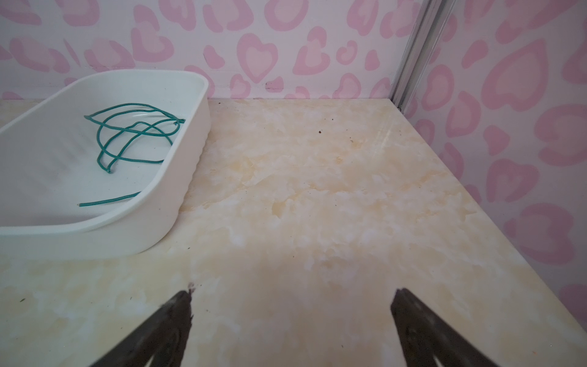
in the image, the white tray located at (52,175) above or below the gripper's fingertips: Above.
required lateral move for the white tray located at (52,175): Left.
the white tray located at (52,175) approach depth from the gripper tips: 14.2 cm.
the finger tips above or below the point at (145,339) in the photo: Above.
